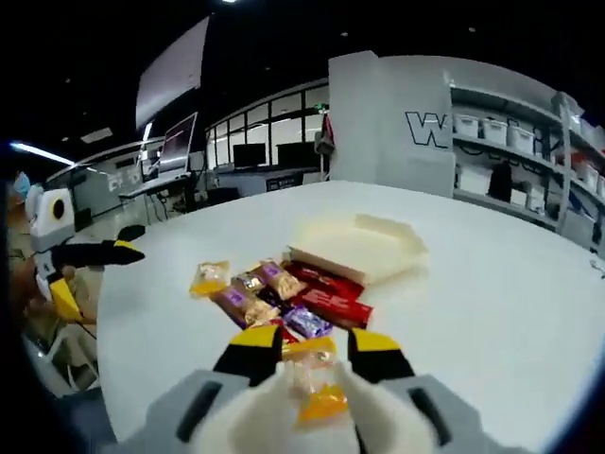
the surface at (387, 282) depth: 24 cm.
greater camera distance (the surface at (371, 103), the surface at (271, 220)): The surface at (371, 103).
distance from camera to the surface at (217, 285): 22 cm.
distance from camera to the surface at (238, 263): 29 cm.
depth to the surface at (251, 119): 408 cm.
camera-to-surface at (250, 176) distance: 224 cm.
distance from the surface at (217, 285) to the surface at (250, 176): 227 cm.
